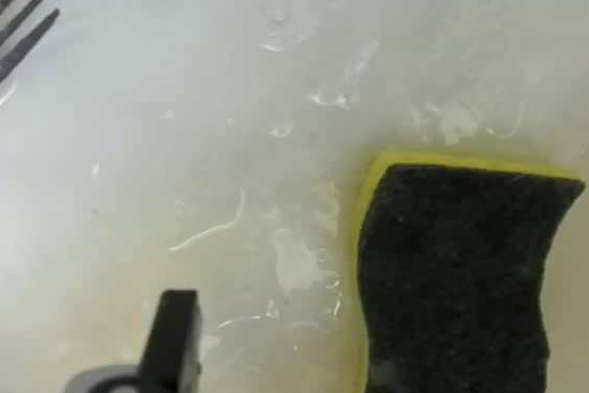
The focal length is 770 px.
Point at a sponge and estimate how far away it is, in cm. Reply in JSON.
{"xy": [458, 217], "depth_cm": 26.6}
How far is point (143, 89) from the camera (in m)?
0.263
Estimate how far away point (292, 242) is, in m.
0.285
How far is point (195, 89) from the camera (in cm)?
26.4
